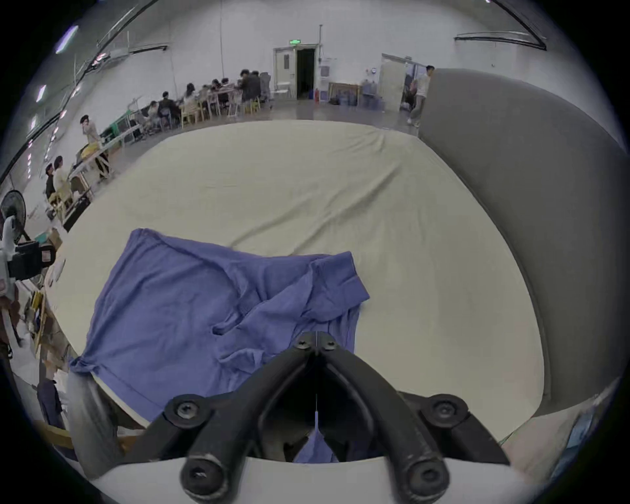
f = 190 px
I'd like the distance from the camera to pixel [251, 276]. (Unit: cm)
Approx. 27.9 cm
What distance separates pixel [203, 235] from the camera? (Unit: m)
Approx. 0.354 m
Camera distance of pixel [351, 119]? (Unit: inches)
Approx. 129.7 in
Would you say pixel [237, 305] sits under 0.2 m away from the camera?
No
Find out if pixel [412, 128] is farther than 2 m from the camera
Yes
